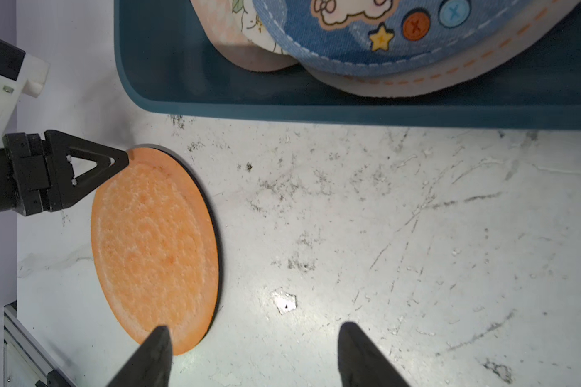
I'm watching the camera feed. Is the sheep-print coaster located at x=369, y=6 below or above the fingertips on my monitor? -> Above
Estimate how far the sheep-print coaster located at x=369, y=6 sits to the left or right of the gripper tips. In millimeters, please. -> Right by 64 millimeters
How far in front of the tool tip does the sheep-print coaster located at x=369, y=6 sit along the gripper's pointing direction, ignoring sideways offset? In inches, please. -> 4.7 inches
